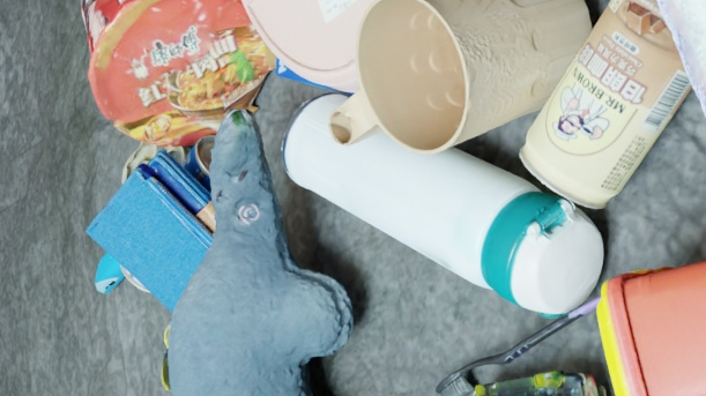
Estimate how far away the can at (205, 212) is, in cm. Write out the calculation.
Edge pixels: (149, 143), (148, 291)
Real span parallel to the image plane ≈ 11.4 cm
Apparent span = √((149 - 148)² + (291 - 143)²) = 148 px
Focal length ≈ 1060 px
Distance = focal length × real span / apparent span = 1060 × 11.4 / 148 = 81.6 cm
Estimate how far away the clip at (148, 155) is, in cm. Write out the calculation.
Edge pixels: (121, 172), (187, 150)
Real span parallel to the image plane ≈ 5.6 cm
Apparent span = √((187 - 121)² + (172 - 150)²) = 70 px
Distance = focal length × real span / apparent span = 1060 × 5.6 / 70 = 84.8 cm
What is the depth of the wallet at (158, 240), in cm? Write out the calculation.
Edge pixels: (175, 158), (98, 291)
Real span parallel to the image plane ≈ 11.2 cm
Apparent span = √((175 - 98)² + (291 - 158)²) = 154 px
Distance = focal length × real span / apparent span = 1060 × 11.2 / 154 = 77.1 cm
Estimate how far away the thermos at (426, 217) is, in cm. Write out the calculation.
Edge pixels: (288, 128), (600, 278)
Real span parallel to the image plane ≈ 20.4 cm
Apparent span = √((600 - 288)² + (278 - 128)²) = 346 px
Distance = focal length × real span / apparent span = 1060 × 20.4 / 346 = 62.5 cm
